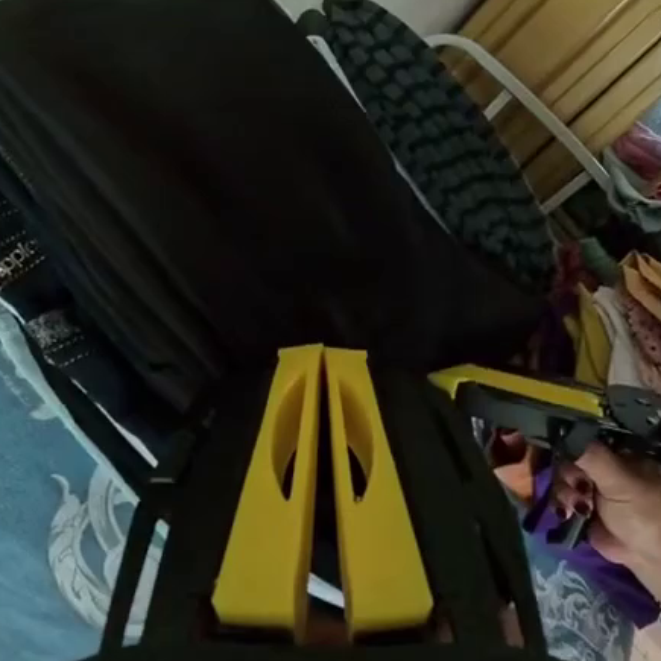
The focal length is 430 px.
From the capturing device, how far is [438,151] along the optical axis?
0.433 metres

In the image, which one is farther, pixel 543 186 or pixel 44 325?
pixel 543 186

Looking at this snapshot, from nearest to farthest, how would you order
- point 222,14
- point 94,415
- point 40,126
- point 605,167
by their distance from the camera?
point 40,126
point 222,14
point 94,415
point 605,167

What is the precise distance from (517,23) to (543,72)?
0.142 meters

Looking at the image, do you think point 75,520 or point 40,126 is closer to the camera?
point 40,126

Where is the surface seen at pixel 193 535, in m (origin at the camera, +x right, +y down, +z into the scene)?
(-0.024, 0.036, 0.068)

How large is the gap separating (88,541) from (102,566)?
0.020 m

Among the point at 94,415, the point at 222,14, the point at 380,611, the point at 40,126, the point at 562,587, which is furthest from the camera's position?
the point at 562,587

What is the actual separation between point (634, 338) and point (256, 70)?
0.530m

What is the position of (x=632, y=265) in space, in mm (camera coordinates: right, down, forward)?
(455, -107, 551)

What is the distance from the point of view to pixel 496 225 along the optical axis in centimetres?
44.6

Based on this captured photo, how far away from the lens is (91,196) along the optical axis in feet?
0.462

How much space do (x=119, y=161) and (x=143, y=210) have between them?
0.021 m

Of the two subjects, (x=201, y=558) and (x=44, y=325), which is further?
(x=44, y=325)

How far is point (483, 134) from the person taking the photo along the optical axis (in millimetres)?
415

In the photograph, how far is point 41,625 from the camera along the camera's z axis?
20.1 cm

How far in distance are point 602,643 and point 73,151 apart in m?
0.785

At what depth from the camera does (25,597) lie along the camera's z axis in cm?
20.3

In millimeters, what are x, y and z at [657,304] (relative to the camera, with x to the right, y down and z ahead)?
(425, -42, 464)

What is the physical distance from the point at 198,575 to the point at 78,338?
17.4 cm

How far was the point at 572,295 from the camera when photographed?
619mm

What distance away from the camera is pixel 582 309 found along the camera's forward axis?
57.5cm

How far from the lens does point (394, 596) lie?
0.061 meters
